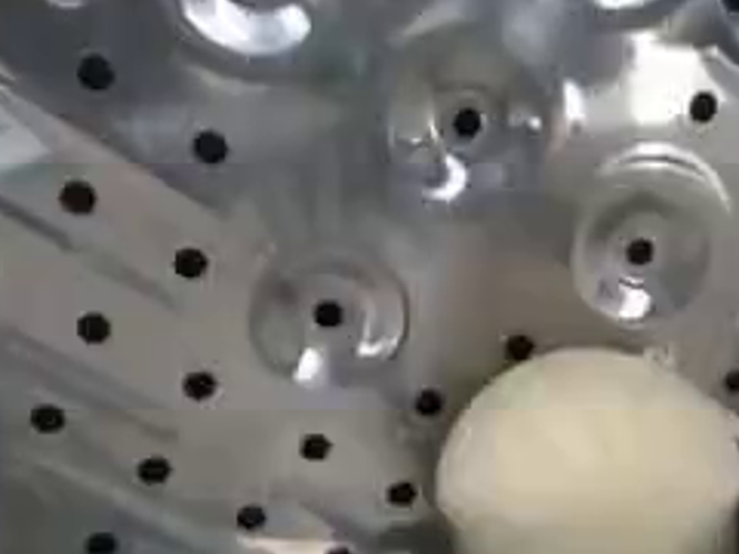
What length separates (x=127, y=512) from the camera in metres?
0.24

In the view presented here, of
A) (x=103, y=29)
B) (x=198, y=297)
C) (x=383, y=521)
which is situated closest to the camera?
(x=103, y=29)

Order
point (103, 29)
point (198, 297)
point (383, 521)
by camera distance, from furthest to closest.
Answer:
point (383, 521) → point (198, 297) → point (103, 29)

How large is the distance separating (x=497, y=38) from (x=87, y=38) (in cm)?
7.8

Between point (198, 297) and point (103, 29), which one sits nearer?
point (103, 29)

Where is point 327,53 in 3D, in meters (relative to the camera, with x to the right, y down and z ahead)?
(-0.007, -0.044, 0.204)

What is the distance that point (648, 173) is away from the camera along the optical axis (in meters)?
0.22

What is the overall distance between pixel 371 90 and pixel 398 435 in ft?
0.26

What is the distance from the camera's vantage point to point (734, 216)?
0.728ft

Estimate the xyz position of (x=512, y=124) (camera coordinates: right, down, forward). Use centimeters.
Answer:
(3.1, -3.2, 21.1)

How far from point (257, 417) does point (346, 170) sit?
60 mm

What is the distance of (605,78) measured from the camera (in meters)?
0.21

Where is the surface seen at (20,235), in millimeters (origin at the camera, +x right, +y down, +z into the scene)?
(-67, -8, 213)

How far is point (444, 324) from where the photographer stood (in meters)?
0.23

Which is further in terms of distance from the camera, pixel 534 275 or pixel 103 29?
pixel 534 275

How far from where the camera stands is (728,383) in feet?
0.78

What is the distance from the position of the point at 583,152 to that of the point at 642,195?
17 mm

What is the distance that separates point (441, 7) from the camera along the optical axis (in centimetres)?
20.2

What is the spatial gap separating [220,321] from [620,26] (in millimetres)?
105

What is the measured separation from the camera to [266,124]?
0.682 ft

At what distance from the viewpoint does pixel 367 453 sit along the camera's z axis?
0.24 meters

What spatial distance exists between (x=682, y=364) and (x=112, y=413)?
12.9 centimetres
